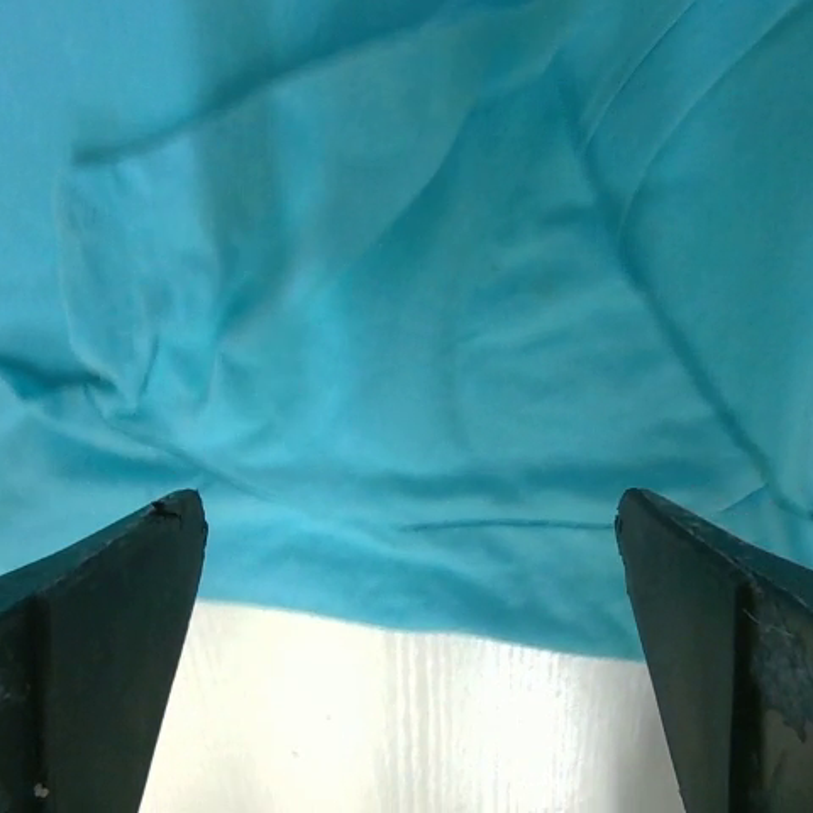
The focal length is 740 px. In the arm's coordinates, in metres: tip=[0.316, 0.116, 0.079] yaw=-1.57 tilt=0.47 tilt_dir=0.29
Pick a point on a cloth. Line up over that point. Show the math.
Cloth: at (388, 270)
Going straight down, the gripper lands at: (448, 374)
Gap right in the picture ≈ -0.017 m
Gap up in the picture ≈ 0.031 m
Picture right, in the arm's axes = (cos(yaw), sin(yaw)) = (cos(-1.57), sin(-1.57)) = (0.001, -1.000)
Picture up, in the arm's axes = (-sin(yaw), cos(yaw)) = (1.000, 0.001)
Move = gap right × picture right + gap up × picture up = -0.017 × (0.001, -1.000) + 0.031 × (1.000, 0.001) = (0.031, 0.017) m
Target = tip + move = (0.316, 0.116) + (0.031, 0.017) = (0.347, 0.133) m
Length of the move = √(0.031² + 0.017²) = 0.035 m
Lined up before moving (within 0.02 m)? 0.035 ≥ 0.02, so no
